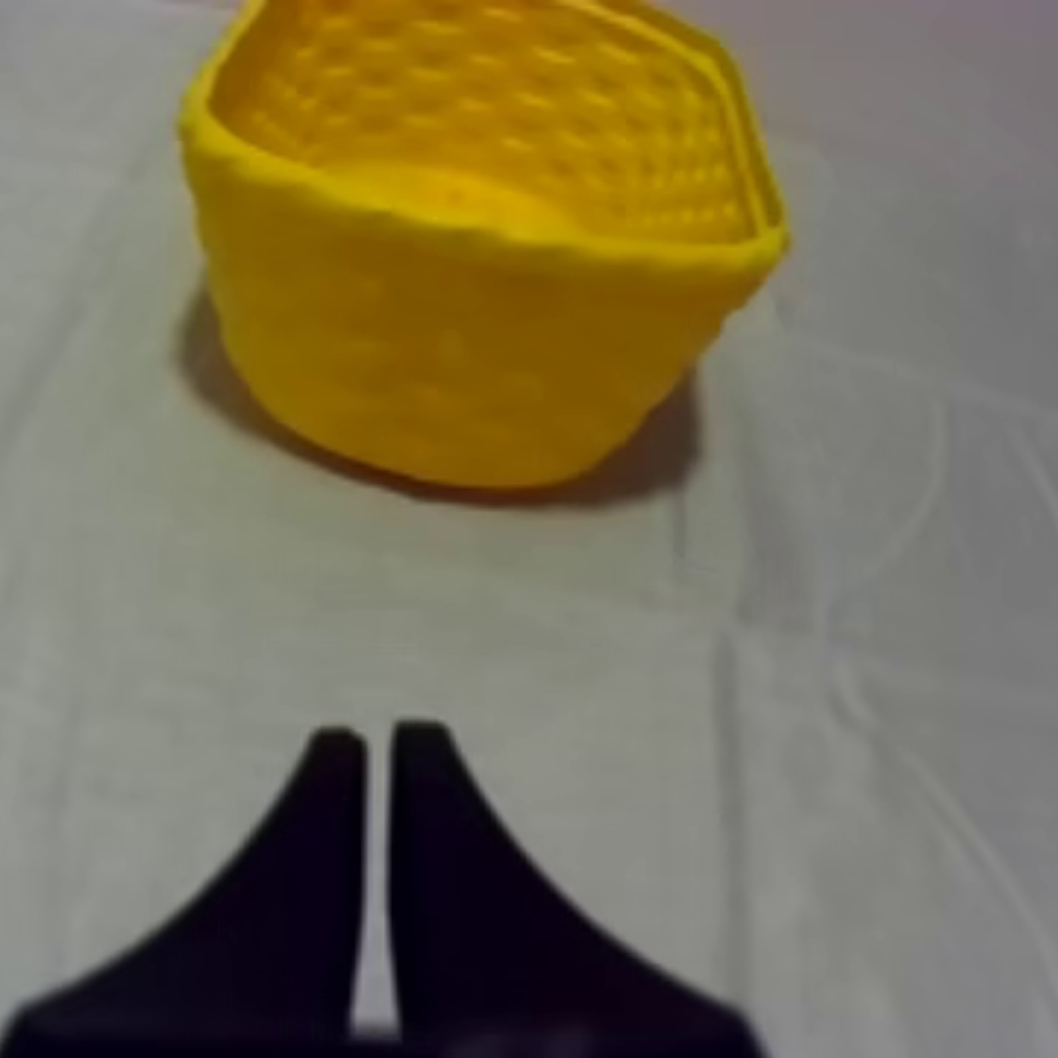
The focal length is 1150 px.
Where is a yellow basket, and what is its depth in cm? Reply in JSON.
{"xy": [407, 213], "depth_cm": 27.7}
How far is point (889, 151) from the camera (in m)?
0.608
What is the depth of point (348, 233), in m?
0.284
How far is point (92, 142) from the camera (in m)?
0.469
